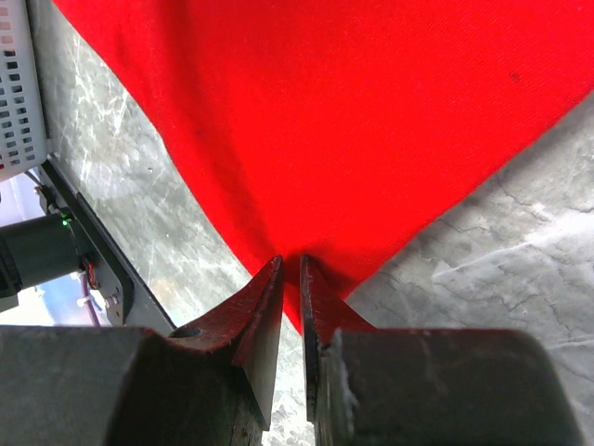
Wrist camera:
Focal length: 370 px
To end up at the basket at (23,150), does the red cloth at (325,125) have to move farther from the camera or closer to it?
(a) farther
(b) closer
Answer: a
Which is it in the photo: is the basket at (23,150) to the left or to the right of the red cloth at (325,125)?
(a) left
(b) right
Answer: a
